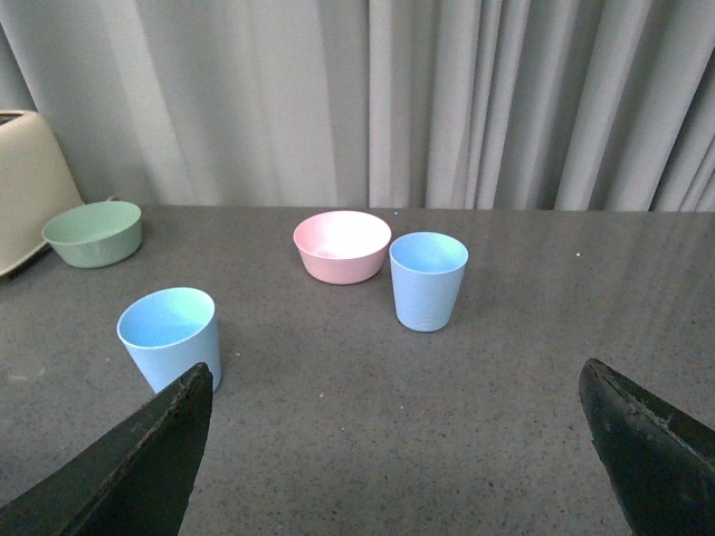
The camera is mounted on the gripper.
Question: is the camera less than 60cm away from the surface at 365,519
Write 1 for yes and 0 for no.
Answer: 1

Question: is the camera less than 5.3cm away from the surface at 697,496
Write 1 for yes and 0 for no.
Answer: 0

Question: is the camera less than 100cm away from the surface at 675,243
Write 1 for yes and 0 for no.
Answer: 1

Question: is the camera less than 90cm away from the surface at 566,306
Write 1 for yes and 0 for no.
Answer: 1

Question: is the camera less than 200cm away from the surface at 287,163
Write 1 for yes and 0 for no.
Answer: 1

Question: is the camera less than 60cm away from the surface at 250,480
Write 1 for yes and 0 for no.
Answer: 1

